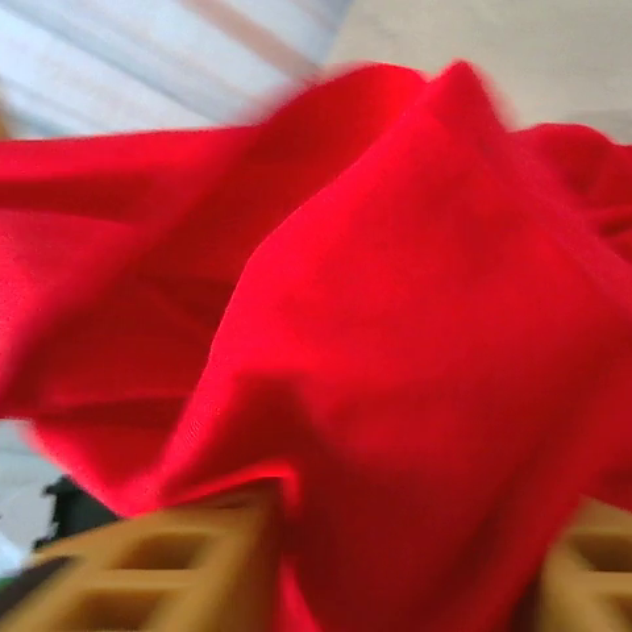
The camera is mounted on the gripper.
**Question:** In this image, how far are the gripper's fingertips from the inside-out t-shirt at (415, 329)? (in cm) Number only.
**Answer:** 3.6

